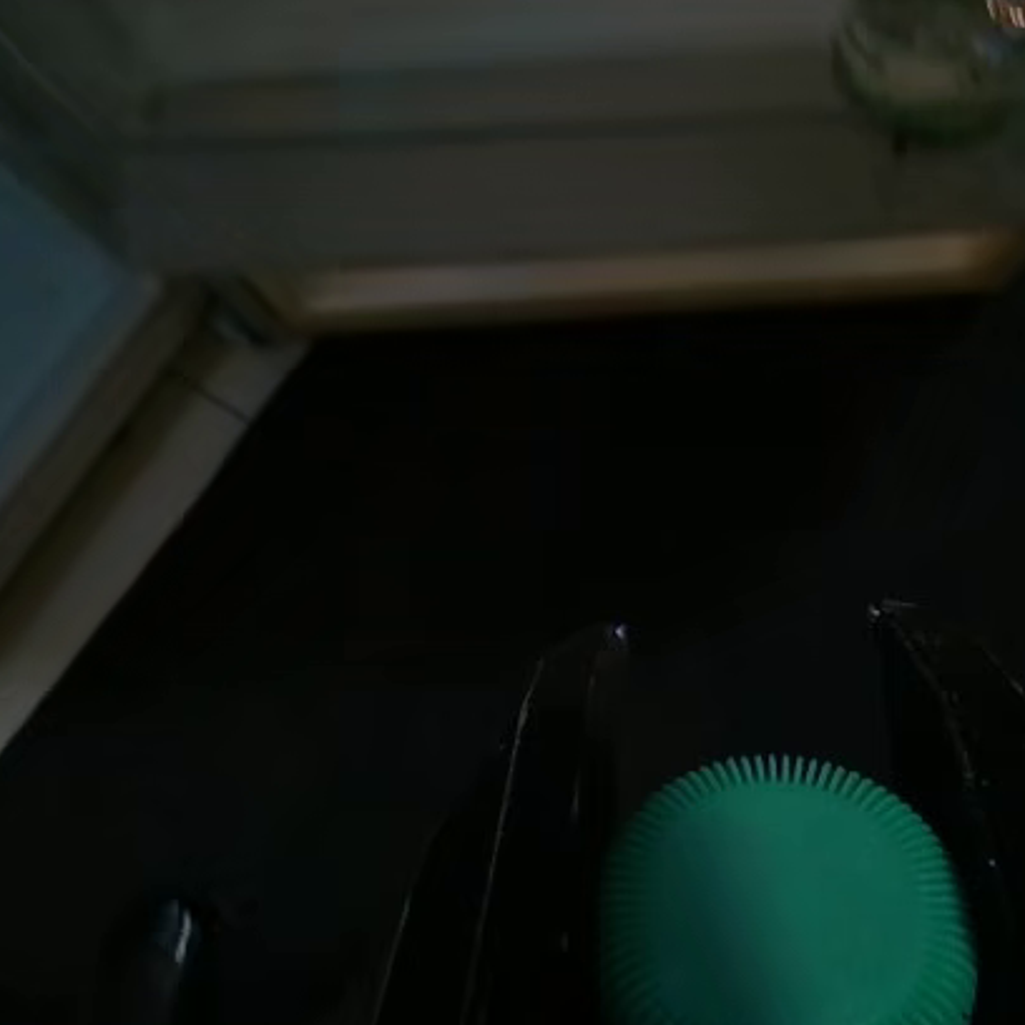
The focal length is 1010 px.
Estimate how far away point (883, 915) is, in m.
0.069
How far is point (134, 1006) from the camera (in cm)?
60.9
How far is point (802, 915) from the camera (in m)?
0.069
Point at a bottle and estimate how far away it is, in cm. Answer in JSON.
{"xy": [785, 915], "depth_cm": 6.9}
